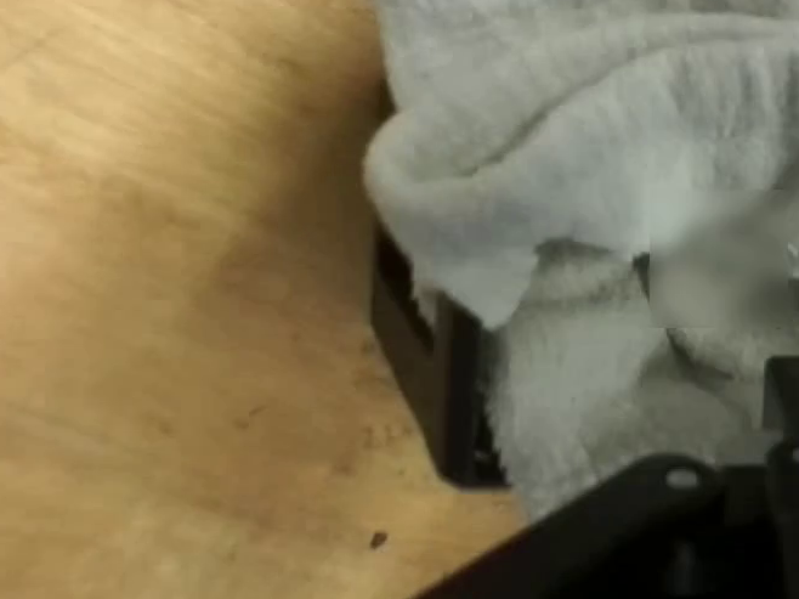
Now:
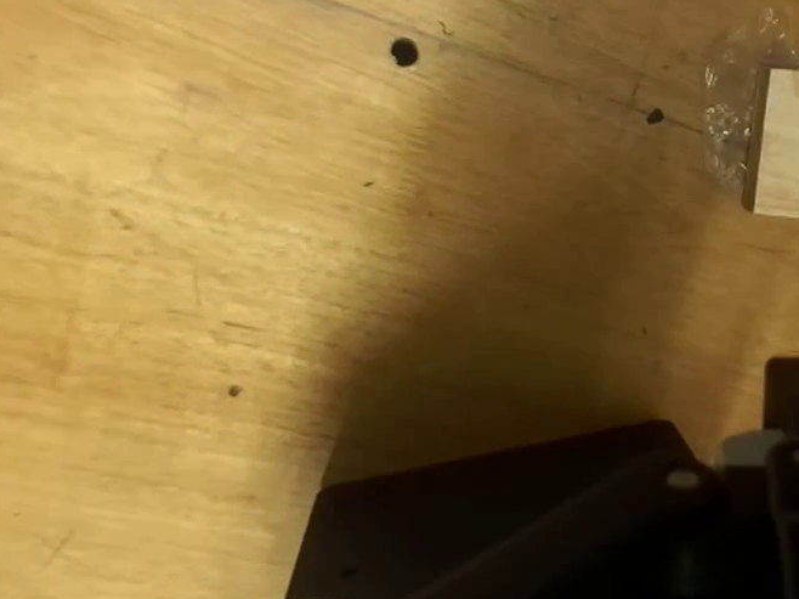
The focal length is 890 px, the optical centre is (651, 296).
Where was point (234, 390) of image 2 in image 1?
out of view
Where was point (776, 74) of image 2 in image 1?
out of view
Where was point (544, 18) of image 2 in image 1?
out of view
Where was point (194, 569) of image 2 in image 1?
[207, 142]
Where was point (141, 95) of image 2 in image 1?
out of view
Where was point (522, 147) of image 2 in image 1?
out of view
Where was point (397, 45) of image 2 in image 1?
out of view
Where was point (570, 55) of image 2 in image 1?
out of view
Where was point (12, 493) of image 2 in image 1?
out of view
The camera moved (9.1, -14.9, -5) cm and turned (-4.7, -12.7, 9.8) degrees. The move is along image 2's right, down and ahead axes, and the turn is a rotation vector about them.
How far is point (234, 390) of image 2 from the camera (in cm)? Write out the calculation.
Same point in image 1: out of view, so can't triangulate
Depth by eye ≈ 31.4 cm
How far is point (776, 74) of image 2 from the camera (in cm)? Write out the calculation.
Same point in image 1: out of view, so can't triangulate
Depth by eye ≈ 31.7 cm
